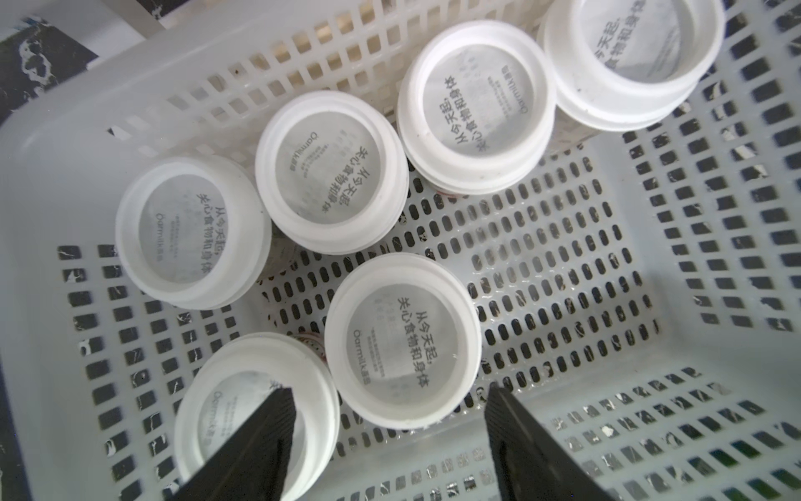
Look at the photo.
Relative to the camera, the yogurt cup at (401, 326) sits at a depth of 12.1 cm.
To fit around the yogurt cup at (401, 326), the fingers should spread 6.6 cm.
